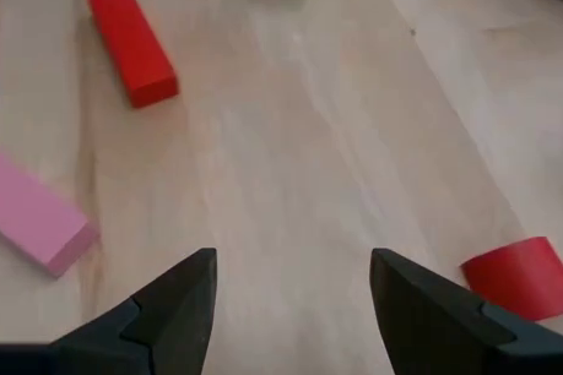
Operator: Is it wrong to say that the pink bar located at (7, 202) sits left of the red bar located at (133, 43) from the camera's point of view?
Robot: No.
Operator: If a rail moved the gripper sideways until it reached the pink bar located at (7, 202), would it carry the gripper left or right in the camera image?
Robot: Left.
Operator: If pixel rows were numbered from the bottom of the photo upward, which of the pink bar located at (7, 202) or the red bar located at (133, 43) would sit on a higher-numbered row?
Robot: The red bar.
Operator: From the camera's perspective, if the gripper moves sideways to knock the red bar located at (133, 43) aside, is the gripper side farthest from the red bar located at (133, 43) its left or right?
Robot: Right.
